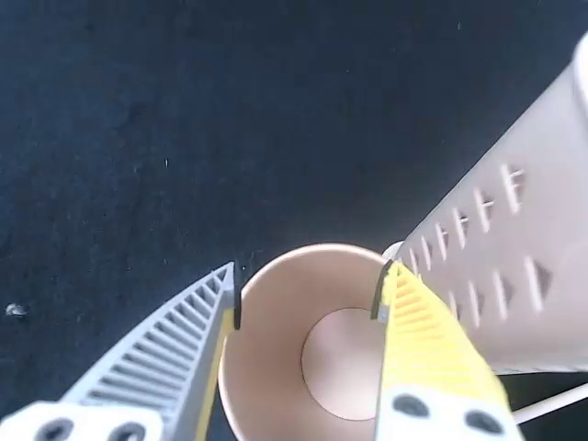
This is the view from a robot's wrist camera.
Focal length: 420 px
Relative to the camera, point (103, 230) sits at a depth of 23.7 cm.
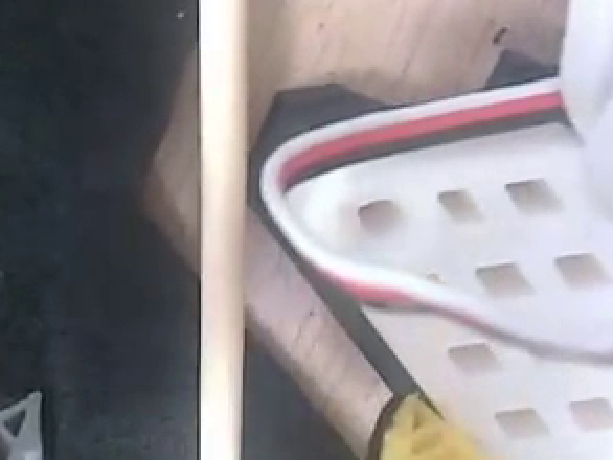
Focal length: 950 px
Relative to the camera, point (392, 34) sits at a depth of 11.7 cm.
